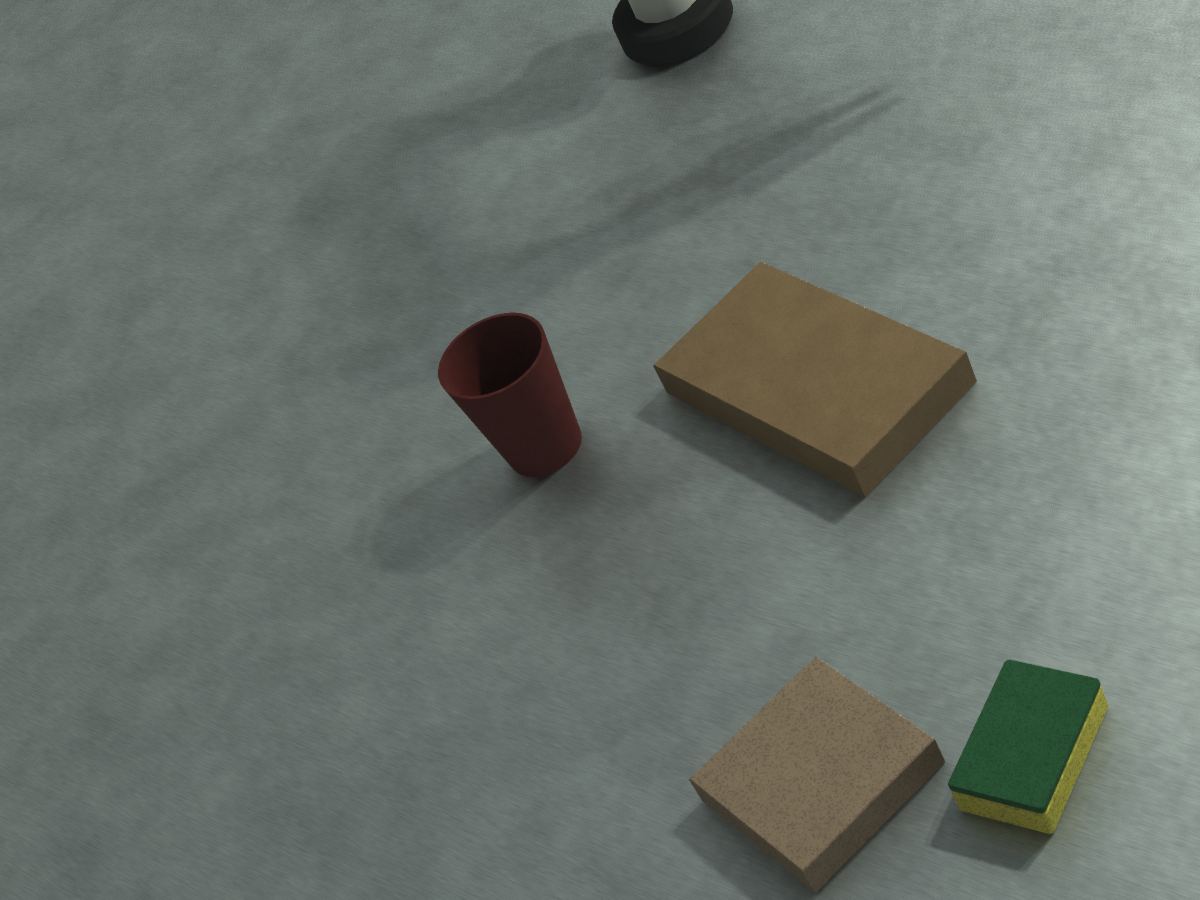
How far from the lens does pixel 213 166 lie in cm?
219.4

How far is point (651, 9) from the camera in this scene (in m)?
1.991

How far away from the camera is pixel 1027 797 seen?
1.301m

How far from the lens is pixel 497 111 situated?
2.066 meters

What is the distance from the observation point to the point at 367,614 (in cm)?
166.9

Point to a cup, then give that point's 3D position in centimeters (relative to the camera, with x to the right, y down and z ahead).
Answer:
(520, 409), at (-6.1, -3.1, 163.4)

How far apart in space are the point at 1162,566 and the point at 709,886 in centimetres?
37.0

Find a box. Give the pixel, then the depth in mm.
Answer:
(817,772), 1375 mm

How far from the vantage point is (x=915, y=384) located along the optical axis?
1564 mm

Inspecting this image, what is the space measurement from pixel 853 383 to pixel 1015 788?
0.387m

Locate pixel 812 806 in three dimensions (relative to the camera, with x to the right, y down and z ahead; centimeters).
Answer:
(13.6, 22.9, 135.9)

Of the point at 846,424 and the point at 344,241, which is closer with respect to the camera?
the point at 846,424

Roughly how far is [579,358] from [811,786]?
527 mm

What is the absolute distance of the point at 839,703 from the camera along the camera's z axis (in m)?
1.405

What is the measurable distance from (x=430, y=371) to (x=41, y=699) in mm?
427

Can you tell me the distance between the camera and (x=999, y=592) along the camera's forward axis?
4.765 feet

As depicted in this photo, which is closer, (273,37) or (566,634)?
(566,634)

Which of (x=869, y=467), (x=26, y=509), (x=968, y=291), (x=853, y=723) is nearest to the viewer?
(x=853, y=723)

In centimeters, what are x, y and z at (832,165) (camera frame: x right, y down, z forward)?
(20.0, -24.5, 182.2)
